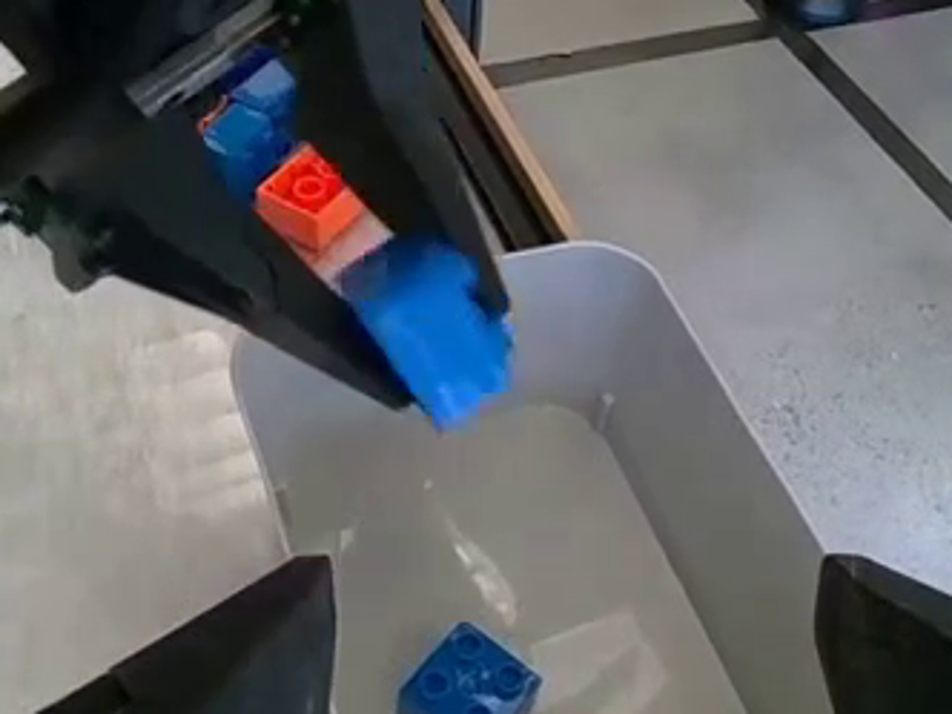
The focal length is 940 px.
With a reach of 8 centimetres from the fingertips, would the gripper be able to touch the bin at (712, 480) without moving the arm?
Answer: no
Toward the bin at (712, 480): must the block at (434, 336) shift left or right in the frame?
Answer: right
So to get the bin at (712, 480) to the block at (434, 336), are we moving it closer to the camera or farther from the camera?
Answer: closer
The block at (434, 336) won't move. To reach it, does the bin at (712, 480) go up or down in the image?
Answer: up
